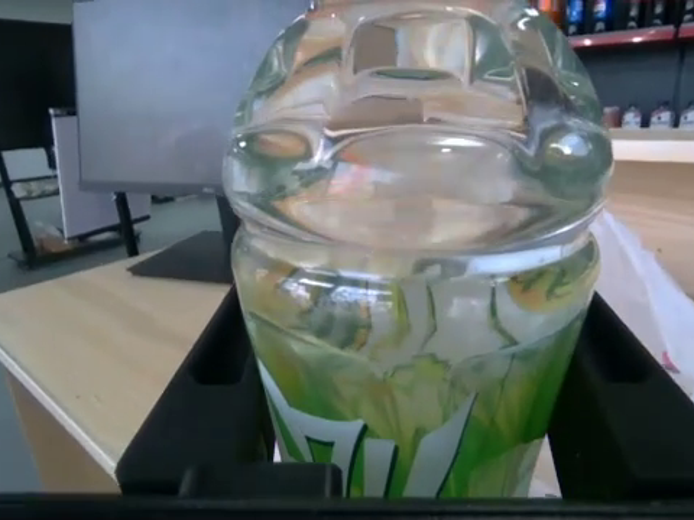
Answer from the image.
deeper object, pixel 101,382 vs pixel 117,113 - pixel 117,113
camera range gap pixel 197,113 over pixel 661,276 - 32.2 cm
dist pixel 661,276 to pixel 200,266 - 56.6 cm
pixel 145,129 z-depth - 68.7 cm
